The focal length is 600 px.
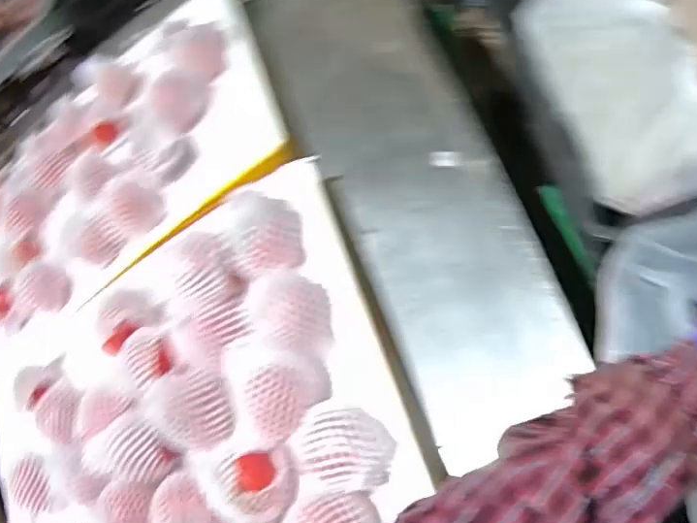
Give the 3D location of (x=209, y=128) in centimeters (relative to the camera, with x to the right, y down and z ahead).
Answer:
(-19.4, -18.4, 79.3)

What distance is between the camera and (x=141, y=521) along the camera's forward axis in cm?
57.1

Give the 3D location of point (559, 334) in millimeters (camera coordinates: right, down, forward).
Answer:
(188, 64, 506)

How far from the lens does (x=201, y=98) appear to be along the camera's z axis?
829mm

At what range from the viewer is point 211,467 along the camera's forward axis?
1.705ft

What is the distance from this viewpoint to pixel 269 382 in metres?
0.512

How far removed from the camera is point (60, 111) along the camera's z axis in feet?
3.103

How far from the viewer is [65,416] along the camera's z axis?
64.0cm

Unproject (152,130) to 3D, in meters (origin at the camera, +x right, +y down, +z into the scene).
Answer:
(-0.291, -0.196, 0.829)

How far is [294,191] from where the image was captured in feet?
2.137

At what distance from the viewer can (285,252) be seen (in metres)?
0.615

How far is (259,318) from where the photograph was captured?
58.0 centimetres
